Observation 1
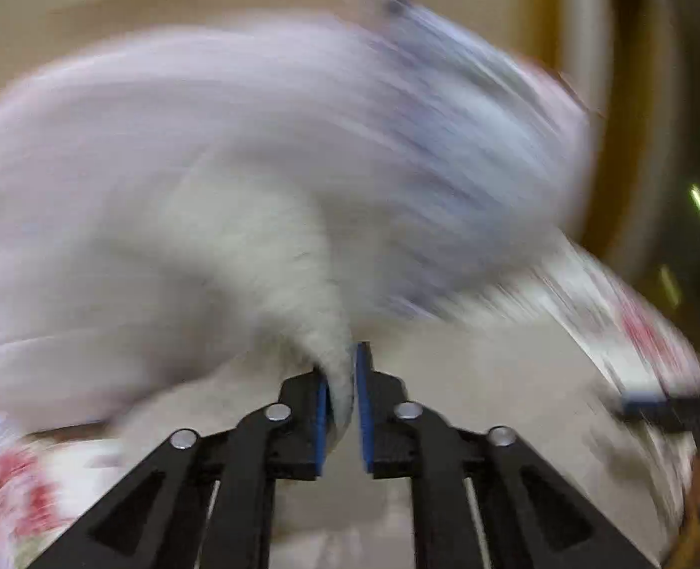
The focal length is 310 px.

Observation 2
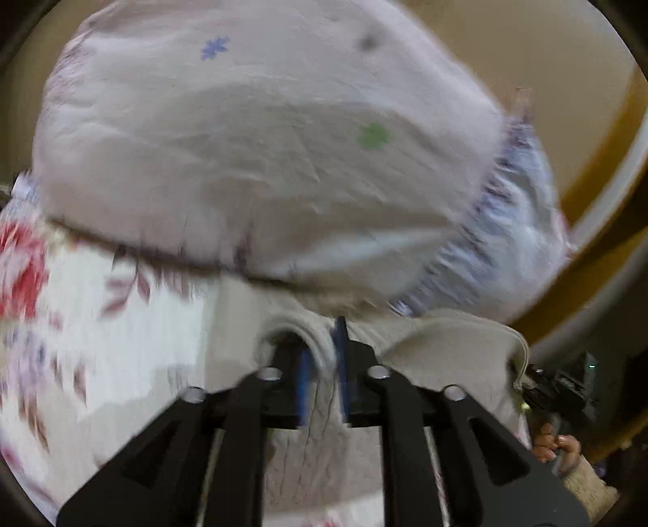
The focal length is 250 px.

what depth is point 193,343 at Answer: About 21cm
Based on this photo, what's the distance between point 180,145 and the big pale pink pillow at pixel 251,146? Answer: About 6cm
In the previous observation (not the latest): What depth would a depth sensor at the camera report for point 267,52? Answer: About 18cm
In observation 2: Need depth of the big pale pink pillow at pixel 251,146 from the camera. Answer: About 17cm
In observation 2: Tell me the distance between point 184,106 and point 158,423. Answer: About 19cm
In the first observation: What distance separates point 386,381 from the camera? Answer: About 10cm
